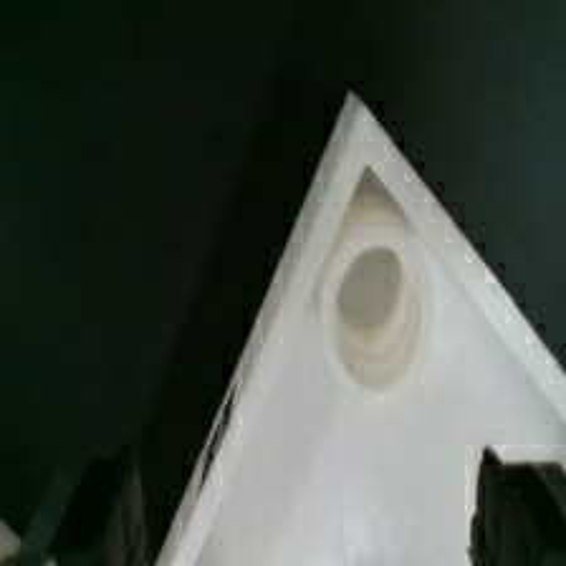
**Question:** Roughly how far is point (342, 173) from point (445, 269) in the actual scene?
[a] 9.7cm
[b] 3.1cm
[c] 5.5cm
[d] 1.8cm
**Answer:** [c] 5.5cm

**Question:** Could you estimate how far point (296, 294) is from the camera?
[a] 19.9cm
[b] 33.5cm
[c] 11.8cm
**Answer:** [c] 11.8cm

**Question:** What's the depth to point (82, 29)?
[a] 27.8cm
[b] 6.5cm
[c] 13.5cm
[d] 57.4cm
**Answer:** [c] 13.5cm

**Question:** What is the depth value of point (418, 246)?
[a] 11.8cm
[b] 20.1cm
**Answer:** [a] 11.8cm

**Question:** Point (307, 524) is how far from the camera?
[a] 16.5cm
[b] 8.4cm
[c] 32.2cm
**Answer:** [a] 16.5cm

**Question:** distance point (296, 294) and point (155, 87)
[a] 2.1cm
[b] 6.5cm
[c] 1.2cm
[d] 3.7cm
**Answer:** [b] 6.5cm

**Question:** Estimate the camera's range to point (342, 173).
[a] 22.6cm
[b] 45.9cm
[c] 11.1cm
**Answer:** [c] 11.1cm

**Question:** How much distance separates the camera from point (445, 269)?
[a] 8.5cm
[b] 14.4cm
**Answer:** [b] 14.4cm

